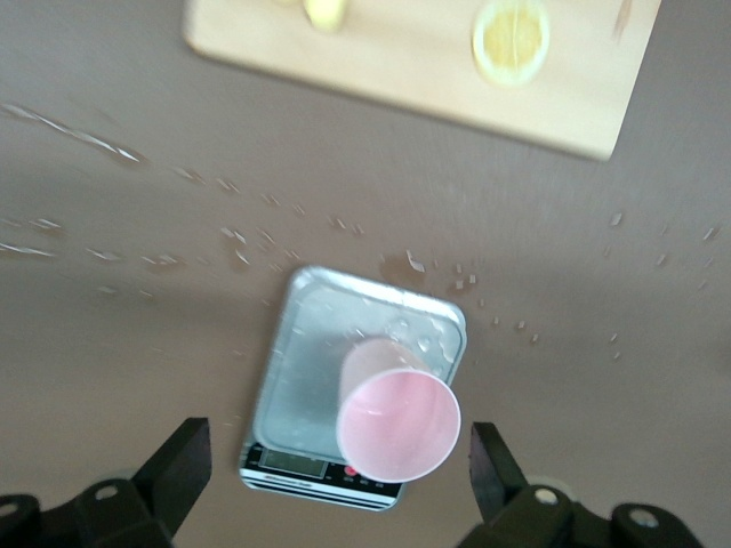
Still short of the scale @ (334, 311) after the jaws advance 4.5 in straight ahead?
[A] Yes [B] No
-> A
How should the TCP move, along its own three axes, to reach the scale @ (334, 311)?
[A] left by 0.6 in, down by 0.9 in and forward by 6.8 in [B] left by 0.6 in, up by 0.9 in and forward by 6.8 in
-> B
